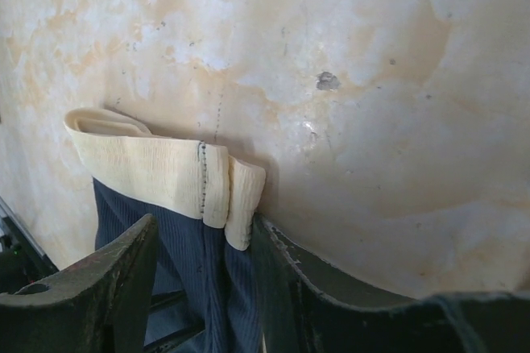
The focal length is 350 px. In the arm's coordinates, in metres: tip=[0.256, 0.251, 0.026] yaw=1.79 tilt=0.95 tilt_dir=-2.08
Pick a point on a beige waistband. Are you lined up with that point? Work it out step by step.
Beige waistband: at (183, 175)
Spot straight below the gripper: (216, 217)
Offset right in the picture ≈ -0.020 m
Offset up in the picture ≈ 0.015 m
Picture right, in the arm's axes = (cos(yaw), sin(yaw)) = (cos(1.79), sin(1.79)) = (-0.217, 0.976)
Picture up, in the arm's axes = (-sin(yaw), cos(yaw)) = (-0.976, -0.217)
Move = offset right × picture right + offset up × picture up = -0.020 × (-0.217, 0.976) + 0.015 × (-0.976, -0.217) = (-0.010, -0.023) m
Goal = tip + move = (0.256, 0.251) + (-0.010, -0.023) = (0.246, 0.228) m
Distance to move = √((-0.010)² + (-0.023)²) = 0.025 m
Lined up (within 0.02 m)? 0.025 ≥ 0.02, so no
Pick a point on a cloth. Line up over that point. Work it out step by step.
Cloth: at (204, 267)
Spot straight below the gripper: (216, 217)
Offset right in the picture ≈ -0.009 m
Offset up in the picture ≈ -0.030 m
Picture right, in the arm's axes = (cos(yaw), sin(yaw)) = (cos(1.79), sin(1.79)) = (-0.217, 0.976)
Picture up, in the arm's axes = (-sin(yaw), cos(yaw)) = (-0.976, -0.217)
Move = offset right × picture right + offset up × picture up = -0.009 × (-0.217, 0.976) + (-0.030) × (-0.976, -0.217) = (0.031, -0.002) m
Goal = tip + move = (0.256, 0.251) + (0.031, -0.002) = (0.287, 0.249) m
Distance to move = √(0.031² + (-0.002)²) = 0.031 m
Lined up before moving (within 0.02 m)? 0.031 ≥ 0.02, so no
